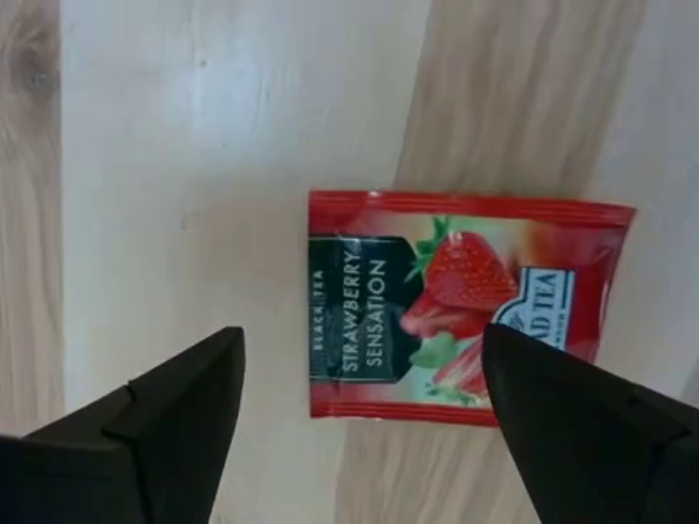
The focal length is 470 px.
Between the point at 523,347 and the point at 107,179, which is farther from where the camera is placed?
the point at 107,179

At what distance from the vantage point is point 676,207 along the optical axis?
0.403ft

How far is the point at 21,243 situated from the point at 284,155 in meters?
0.080

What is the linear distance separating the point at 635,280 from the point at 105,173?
14.4 centimetres

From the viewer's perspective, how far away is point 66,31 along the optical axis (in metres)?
0.111

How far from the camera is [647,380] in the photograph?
5.46 inches

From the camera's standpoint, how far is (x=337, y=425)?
14.5 cm

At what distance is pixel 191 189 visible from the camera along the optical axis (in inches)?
4.84

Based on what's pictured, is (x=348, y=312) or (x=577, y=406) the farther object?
(x=348, y=312)

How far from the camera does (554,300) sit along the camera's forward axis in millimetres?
123

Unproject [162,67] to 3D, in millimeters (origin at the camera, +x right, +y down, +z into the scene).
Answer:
(-46, -48, 113)

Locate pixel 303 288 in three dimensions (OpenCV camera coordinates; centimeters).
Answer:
(-1.3, 0.8, 13.1)

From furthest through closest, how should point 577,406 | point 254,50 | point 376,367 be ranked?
point 376,367
point 254,50
point 577,406

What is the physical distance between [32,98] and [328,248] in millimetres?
85

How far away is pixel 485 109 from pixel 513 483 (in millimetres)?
115

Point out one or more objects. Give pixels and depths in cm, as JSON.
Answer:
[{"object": "red strawberry tea sachet", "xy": [466, 304], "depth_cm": 12.6}]

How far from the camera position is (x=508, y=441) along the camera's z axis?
96 mm

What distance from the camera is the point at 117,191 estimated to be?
12.3 cm
